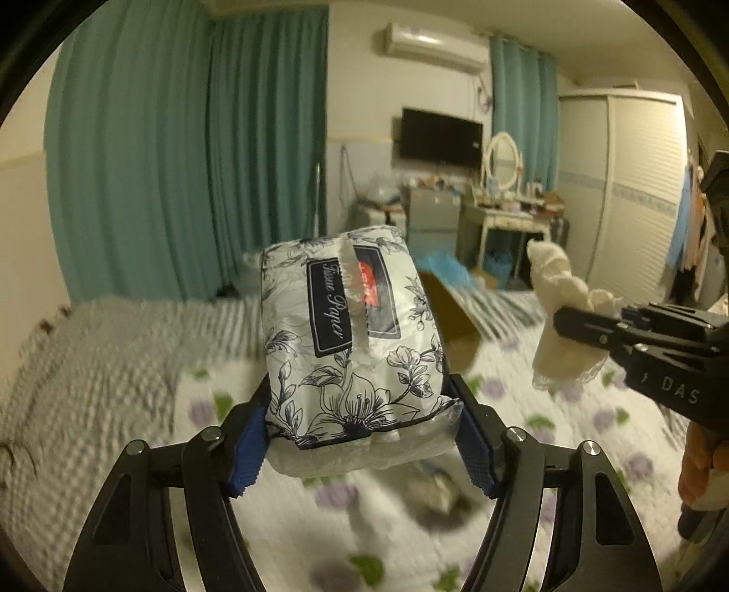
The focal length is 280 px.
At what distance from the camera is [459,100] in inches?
67.07

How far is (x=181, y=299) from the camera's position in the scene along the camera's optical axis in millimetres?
1344

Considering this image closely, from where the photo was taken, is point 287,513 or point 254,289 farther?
point 254,289

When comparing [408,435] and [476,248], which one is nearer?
[408,435]

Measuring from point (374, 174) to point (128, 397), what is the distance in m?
2.02

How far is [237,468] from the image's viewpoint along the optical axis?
0.06 metres

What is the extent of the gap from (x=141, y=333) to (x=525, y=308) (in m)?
0.79

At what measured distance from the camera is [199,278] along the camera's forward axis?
1.60m

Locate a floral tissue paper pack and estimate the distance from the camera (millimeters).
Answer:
(351, 346), 102 millimeters

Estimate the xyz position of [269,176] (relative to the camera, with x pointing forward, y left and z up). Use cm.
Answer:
(183.9, 67.9, 96.2)

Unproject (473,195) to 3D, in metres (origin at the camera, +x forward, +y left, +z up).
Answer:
(1.929, -0.860, 0.858)

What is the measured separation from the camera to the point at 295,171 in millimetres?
1874

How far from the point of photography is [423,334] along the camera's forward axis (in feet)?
0.35

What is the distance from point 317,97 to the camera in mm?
1627

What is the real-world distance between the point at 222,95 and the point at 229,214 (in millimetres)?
951

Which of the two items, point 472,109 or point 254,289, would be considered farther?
point 472,109

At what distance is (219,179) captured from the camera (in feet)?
5.58

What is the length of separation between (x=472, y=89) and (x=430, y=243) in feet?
4.71

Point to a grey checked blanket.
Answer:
(91, 364)
